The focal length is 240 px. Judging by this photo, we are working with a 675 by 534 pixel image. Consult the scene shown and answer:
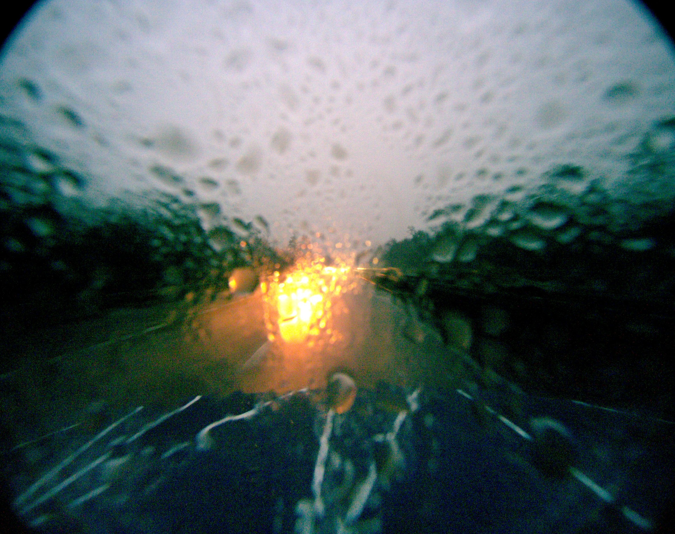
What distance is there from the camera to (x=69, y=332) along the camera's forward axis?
708 centimetres

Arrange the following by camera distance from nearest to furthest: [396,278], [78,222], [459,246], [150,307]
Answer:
[150,307], [396,278], [78,222], [459,246]

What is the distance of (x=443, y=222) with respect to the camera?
77.2 m

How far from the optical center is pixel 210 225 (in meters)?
59.3

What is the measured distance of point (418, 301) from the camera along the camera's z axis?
9905mm

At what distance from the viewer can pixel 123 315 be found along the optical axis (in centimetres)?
957

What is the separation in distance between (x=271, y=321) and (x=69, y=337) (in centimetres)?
538

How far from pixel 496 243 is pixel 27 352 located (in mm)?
52599

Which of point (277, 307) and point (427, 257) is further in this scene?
point (427, 257)

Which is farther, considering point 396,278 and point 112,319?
point 396,278

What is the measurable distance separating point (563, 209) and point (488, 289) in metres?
46.6

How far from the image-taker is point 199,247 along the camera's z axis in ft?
218

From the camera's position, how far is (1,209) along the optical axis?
12.8m

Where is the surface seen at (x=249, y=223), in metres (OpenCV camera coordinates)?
(-29.25, -14.94, 77.14)

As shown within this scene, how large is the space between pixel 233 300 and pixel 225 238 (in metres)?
47.2

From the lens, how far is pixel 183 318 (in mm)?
8669

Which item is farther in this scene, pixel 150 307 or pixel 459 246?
pixel 459 246

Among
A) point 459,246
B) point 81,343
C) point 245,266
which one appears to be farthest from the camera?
point 459,246

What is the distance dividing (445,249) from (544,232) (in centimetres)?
3669

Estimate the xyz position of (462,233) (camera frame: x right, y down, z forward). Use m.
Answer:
(40.47, -11.74, 77.33)

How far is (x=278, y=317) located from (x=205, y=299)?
8556 millimetres

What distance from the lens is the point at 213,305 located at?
11586mm

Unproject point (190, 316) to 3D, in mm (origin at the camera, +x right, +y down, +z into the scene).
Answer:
(-5633, 1784, 9015)
